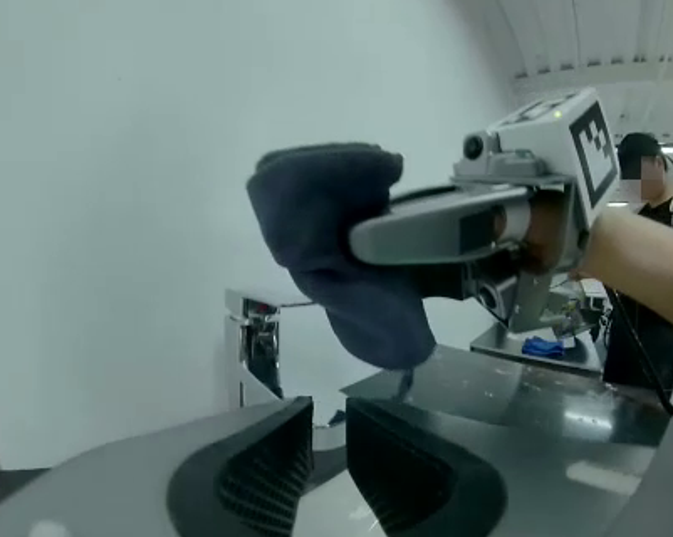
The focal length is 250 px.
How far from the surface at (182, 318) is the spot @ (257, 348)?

0.093 meters

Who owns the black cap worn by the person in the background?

I can't tell from the photo who owns the cap.

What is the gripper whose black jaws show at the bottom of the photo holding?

Nothing, its jaws are empty

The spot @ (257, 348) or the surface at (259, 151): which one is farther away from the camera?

The surface at (259, 151)

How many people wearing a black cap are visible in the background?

One

